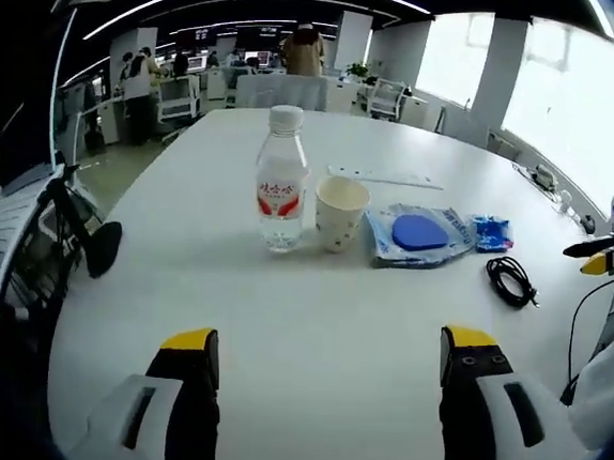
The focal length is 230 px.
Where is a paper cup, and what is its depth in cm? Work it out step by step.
Pixel: (342, 199)
Edges: (340, 252), (344, 178)
Size in the image = √((344 − 340)² + (252 − 178)²) = 74 px
True size ≈ 9.7 cm
Depth = focal length × true size ÷ size in the image = 230 × 9.7 ÷ 74 = 30.1 cm
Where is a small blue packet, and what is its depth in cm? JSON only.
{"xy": [492, 229], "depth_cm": 38.0}
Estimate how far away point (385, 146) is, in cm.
66.2
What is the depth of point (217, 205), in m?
0.336
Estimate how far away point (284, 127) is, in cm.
18.8
